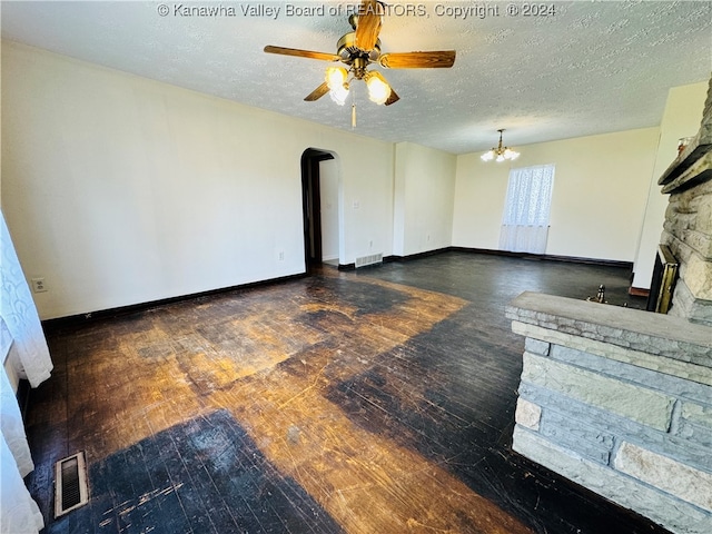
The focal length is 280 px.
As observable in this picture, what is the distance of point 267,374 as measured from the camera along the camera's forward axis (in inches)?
81.4

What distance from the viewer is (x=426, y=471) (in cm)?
131

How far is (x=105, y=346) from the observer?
246 centimetres

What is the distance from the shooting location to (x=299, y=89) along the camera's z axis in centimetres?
315

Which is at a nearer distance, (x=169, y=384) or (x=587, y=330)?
(x=587, y=330)

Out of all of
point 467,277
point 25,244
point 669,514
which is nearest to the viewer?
point 669,514

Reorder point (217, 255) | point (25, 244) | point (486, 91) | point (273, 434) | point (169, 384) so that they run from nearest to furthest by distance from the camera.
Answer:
1. point (273, 434)
2. point (169, 384)
3. point (25, 244)
4. point (486, 91)
5. point (217, 255)

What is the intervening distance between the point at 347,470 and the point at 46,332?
3.24 meters

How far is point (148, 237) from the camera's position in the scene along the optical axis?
3.20m

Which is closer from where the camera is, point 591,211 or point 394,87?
point 394,87

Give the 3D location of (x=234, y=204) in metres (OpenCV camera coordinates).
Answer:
(-1.66, -0.86, 3.83)

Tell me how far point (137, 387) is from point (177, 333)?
0.86 m

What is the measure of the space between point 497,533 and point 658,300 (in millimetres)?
1947

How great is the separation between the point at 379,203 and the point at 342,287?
2.46 m

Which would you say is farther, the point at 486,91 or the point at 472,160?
the point at 472,160

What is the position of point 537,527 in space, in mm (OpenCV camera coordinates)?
(693, 995, 1072)

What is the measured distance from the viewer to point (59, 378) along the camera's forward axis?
78.8 inches

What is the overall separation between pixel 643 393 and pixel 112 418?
2.57 meters

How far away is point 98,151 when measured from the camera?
9.19 ft

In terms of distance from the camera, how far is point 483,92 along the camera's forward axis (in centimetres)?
323

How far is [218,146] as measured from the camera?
358cm

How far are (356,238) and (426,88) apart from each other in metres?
2.95

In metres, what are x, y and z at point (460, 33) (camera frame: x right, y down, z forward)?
(0.79, -1.76, 2.13)
